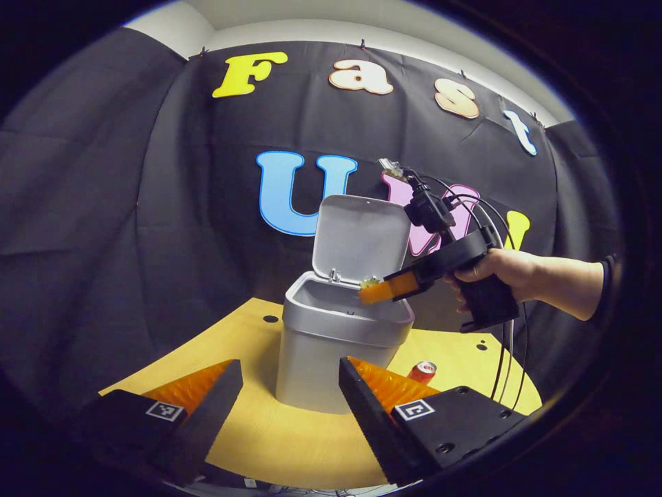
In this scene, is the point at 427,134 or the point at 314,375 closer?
the point at 314,375

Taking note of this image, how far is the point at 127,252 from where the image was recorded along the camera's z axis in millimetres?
515

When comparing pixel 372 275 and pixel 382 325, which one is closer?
pixel 382 325

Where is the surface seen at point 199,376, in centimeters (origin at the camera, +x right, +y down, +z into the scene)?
(-7.4, 8.8, 9.3)

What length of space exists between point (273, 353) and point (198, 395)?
1.756 feet

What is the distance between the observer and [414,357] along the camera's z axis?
61.6 cm

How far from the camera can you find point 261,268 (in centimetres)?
80.3

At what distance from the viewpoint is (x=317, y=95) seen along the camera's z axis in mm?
596

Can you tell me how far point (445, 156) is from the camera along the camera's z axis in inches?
24.60

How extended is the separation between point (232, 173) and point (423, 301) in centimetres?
89.4

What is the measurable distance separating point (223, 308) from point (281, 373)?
67.8cm

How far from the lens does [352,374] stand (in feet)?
0.371

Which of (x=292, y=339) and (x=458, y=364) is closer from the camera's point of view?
(x=292, y=339)

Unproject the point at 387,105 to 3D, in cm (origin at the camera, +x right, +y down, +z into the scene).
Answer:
(22.1, -54.9, 59.2)

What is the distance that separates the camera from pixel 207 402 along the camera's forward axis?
0.226 feet

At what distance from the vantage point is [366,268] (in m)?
0.480

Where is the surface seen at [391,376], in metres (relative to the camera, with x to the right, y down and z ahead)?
(0.040, 0.084, 0.107)

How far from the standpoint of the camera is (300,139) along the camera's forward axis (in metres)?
0.651

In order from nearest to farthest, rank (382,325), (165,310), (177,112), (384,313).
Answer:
(382,325), (384,313), (177,112), (165,310)

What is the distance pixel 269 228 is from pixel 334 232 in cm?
36.4

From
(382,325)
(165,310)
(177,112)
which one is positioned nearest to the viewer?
(382,325)

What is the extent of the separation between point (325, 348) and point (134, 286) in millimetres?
760

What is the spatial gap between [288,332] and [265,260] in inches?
20.47
